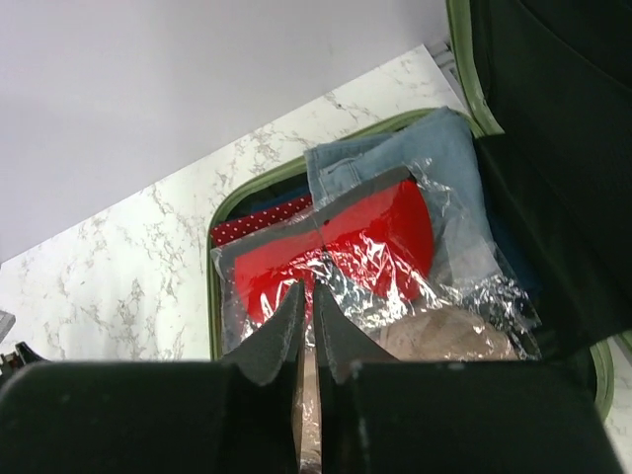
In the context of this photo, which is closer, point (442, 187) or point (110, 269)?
point (442, 187)

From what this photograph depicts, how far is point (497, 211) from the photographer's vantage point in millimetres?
422

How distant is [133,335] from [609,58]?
2.419 ft

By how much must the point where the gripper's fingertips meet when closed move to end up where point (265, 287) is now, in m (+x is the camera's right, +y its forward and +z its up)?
(-0.054, 0.292, -0.036)

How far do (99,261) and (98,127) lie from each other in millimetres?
280

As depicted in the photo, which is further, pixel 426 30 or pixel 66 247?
pixel 66 247

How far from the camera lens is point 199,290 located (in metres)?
0.67

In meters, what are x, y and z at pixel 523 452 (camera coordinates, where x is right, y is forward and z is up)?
(0.017, 0.030, -0.017)

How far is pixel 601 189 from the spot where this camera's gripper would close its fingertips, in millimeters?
261

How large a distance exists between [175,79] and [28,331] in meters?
0.62

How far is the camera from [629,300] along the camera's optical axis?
1.054 ft

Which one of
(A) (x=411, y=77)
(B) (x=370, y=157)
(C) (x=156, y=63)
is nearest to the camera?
(B) (x=370, y=157)

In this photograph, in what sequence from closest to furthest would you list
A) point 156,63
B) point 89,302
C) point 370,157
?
point 370,157
point 156,63
point 89,302

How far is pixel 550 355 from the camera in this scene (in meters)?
0.36

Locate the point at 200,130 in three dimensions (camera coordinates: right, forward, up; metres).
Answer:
(-0.224, 0.762, 0.212)

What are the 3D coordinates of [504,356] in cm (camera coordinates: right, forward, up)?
(17.6, 35.5, -11.0)

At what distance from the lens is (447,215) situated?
1.333 ft

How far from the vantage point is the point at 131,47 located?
1.964 ft

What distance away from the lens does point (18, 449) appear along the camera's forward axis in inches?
1.20

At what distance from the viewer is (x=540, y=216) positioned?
387mm

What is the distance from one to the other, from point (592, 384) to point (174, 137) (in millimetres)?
750

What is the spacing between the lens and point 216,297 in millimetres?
515

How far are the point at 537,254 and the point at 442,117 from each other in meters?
0.19

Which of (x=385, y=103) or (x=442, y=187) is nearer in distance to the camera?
(x=442, y=187)

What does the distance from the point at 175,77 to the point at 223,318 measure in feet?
1.43

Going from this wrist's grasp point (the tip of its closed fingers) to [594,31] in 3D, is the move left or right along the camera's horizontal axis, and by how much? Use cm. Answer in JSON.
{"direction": "right", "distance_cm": 16.0}

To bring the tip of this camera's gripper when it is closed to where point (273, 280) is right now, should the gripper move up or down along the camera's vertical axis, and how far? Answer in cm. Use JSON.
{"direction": "down", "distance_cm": 2.8}
